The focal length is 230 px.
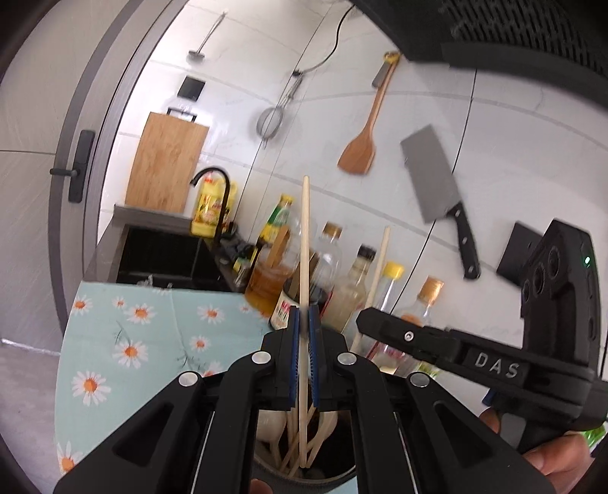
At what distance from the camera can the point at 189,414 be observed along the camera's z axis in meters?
0.052

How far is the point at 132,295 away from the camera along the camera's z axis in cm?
38.0

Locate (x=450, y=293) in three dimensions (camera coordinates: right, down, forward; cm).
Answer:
(23.5, 6.4, 32.6)

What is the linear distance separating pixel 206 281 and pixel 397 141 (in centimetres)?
72.2

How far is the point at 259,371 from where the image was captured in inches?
2.82

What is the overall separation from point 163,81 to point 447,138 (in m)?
0.913

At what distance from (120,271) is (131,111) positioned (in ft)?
1.958

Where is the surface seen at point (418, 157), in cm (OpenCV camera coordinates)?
(21.2, -18.3, 37.9)

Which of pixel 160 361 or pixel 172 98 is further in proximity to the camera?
pixel 172 98

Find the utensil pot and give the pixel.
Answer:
(341,476)

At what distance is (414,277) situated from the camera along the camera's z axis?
38.2 cm

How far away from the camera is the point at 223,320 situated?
0.455m

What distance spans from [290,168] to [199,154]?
37.9cm

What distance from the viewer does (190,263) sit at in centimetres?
86.6

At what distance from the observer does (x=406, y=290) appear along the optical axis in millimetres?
391

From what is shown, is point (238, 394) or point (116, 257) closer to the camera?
point (238, 394)

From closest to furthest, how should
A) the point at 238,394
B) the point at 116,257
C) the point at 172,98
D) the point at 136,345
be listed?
the point at 238,394, the point at 136,345, the point at 116,257, the point at 172,98

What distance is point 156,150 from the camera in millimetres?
664
